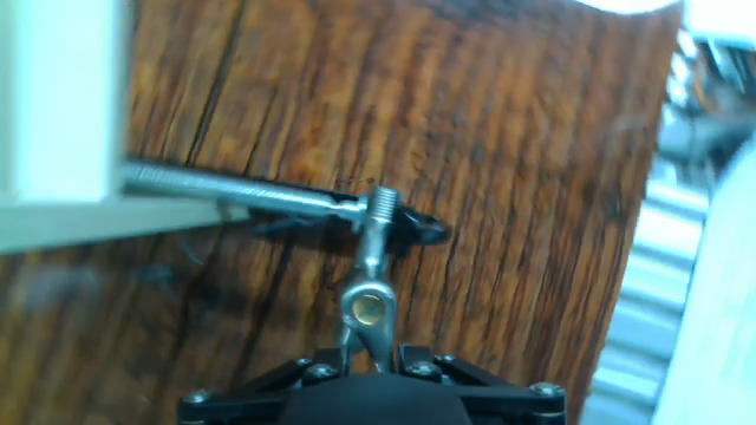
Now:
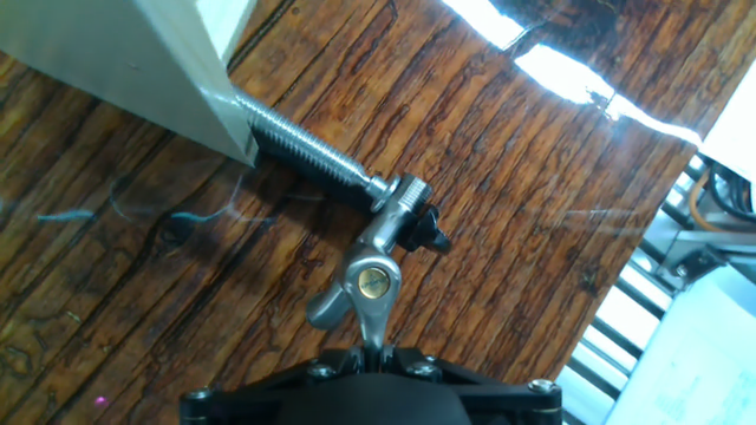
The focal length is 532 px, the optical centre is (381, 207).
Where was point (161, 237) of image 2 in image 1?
[194, 306]
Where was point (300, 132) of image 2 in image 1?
[261, 188]
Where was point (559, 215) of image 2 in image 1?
[562, 156]
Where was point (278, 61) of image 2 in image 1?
[240, 113]
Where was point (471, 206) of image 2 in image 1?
[471, 178]
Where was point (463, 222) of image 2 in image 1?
[468, 197]
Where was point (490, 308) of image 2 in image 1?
[523, 271]
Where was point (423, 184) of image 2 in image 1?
[393, 191]
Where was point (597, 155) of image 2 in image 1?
[581, 81]
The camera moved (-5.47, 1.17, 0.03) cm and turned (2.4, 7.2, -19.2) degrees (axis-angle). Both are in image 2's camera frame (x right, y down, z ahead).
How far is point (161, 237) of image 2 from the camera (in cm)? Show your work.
In image 1: (194, 306)
Lens distortion: small
With the camera's turn undone = (194, 306) rotated by (-2.4, -7.2, 19.2) degrees = (87, 252)
Shift in x = 87 - 161 = -74 px
Pixels from centre = 87 - 381 = -294 px
Depth = (focal length * move right - pixels from centre * move ahead) / shift = (532 * (-5.47) - (-294) * 0.03) / (-74) = (-2910.04 - (-8.82)) / (-74) = -2901.22 / (-74) = 39.2 cm
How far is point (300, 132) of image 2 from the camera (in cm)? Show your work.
In image 1: (261, 188)
Lens distortion: small
With the camera's turn undone = (261, 188) rotated by (-2.4, -7.2, 19.2) degrees = (200, 159)
Shift in x = 200 - 300 = -100 px
Pixels from centre = 200 - 381 = -181 px
Depth = (focal length * move right - pixels from centre * move ahead) / shift = (532 * (-5.47) - (-181) * 0.03) / (-100) = (-2910.04 - (-5.43)) / (-100) = -2904.61 / (-100) = 29.0 cm
